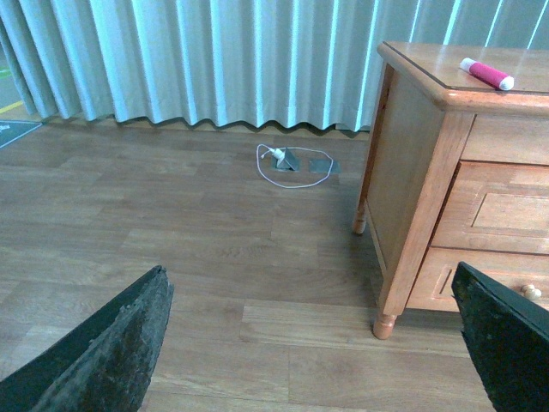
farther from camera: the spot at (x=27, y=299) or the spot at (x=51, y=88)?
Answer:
the spot at (x=51, y=88)
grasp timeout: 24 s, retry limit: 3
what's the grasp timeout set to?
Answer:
The grasp timeout is set to 24 s.
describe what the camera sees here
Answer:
A wood-look floor with a cable lying on it, a wooden cabinet on the right with a small pink tube-like item on top, a pale blue curtain at the back, and dark gripper fingers at the bottom edges.
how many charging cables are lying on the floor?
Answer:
There is one white cable on the floor.
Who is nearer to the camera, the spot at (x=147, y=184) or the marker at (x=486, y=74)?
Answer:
the marker at (x=486, y=74)
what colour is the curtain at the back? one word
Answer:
Blue
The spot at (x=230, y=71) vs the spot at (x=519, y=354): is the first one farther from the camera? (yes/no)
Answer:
yes
